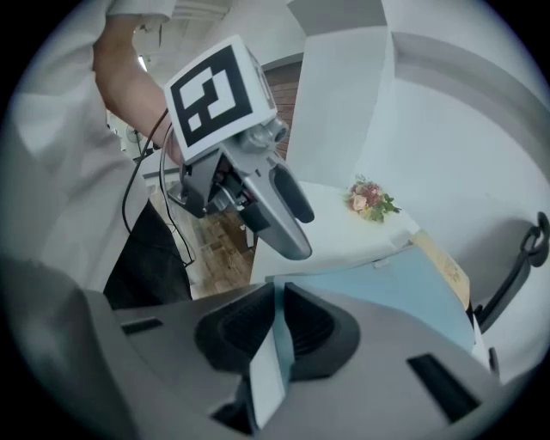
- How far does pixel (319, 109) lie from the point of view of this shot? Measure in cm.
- Maybe 46.7 cm.
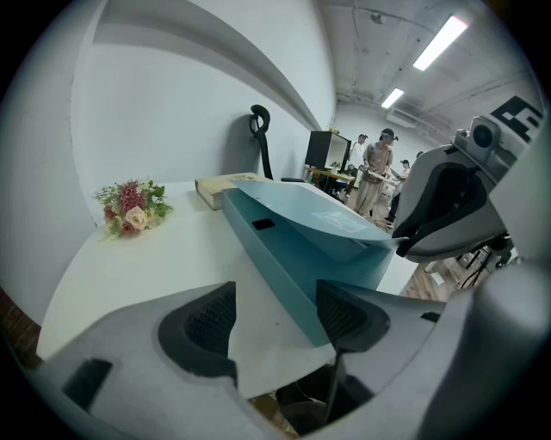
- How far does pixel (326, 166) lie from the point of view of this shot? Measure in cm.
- Maybe 159.3 cm.
